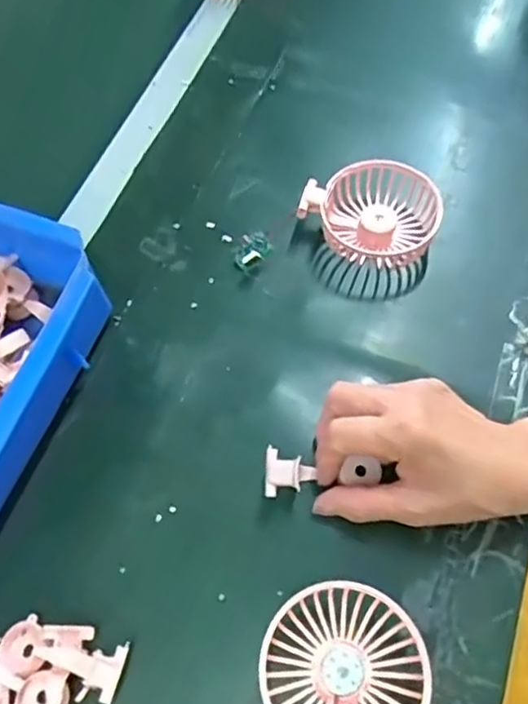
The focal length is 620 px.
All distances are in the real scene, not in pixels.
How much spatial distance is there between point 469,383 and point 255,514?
6.85 inches

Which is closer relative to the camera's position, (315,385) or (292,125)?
(315,385)

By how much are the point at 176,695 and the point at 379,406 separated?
20.3cm

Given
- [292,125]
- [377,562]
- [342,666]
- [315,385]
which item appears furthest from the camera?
[292,125]

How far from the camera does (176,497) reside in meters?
0.41

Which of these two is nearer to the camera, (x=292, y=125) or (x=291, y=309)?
(x=291, y=309)

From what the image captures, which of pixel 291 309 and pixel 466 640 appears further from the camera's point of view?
pixel 291 309

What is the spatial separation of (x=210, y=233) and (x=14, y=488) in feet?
0.79

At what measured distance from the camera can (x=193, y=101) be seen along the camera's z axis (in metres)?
0.57

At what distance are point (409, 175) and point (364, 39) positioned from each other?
0.41 metres

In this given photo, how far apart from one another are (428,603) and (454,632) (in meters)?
0.02

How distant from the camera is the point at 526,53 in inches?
23.75

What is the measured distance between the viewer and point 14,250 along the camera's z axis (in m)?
0.45

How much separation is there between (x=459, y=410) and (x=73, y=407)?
0.26 metres

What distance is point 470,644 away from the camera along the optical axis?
0.36 meters

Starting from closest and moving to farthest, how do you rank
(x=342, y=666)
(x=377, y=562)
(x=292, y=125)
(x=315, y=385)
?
(x=342, y=666)
(x=377, y=562)
(x=315, y=385)
(x=292, y=125)

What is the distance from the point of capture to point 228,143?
21.71 inches

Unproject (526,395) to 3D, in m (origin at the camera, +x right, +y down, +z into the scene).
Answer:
(0.179, 0.029, 0.428)

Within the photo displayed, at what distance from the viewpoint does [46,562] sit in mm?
400

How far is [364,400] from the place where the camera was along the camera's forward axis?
0.38 meters

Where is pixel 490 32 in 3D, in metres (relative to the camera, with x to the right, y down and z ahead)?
(0.223, -0.316, 0.614)

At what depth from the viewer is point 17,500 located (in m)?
0.42

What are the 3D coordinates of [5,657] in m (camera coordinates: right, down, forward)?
(-0.152, 0.180, 0.366)
